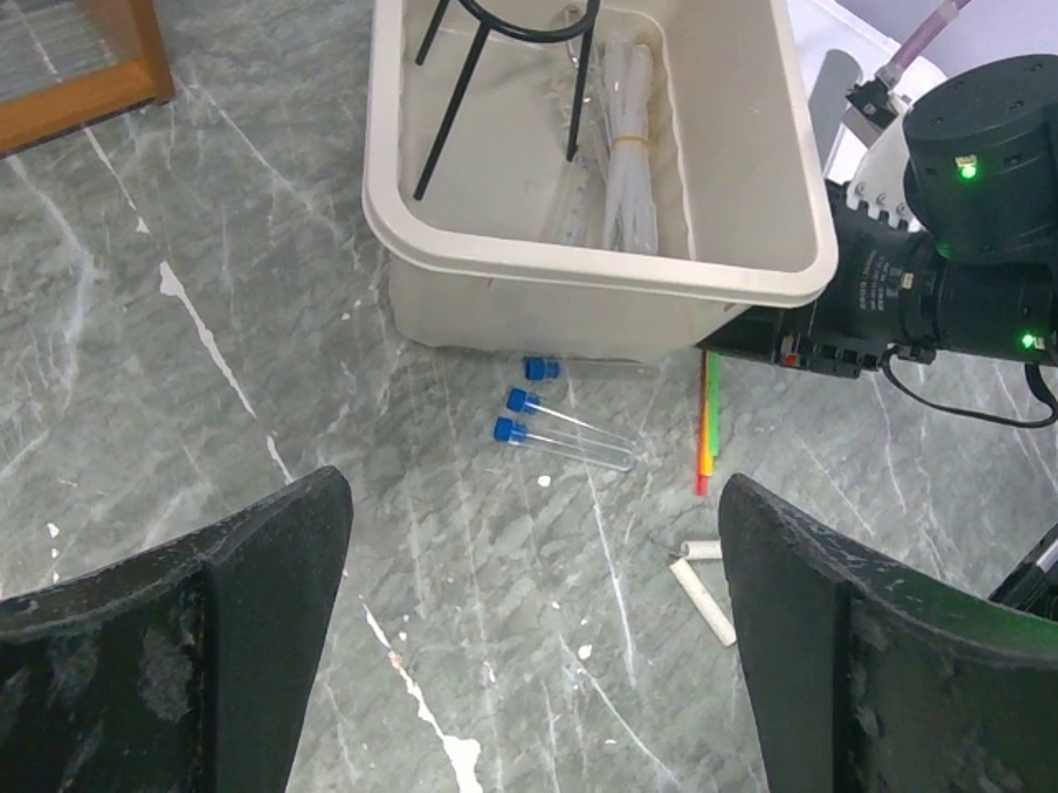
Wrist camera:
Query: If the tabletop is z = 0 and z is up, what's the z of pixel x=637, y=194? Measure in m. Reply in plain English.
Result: Its height is 0.050 meters.
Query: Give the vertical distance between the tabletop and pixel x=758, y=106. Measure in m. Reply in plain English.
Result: Its height is 0.118 meters.
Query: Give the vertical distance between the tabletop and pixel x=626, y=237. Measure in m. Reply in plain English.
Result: It's 0.048 meters up.
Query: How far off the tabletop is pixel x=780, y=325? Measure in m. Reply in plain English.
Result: It's 0.082 meters up.
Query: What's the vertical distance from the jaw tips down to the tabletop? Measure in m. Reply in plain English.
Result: The tips are 0.242 meters up.
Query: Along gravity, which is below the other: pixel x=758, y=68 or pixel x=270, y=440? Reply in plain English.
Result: Pixel x=270, y=440 is lower.
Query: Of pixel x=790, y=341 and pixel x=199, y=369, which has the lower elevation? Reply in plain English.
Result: It's pixel x=199, y=369.
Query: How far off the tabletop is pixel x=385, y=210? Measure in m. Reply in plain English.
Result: It's 0.145 meters up.
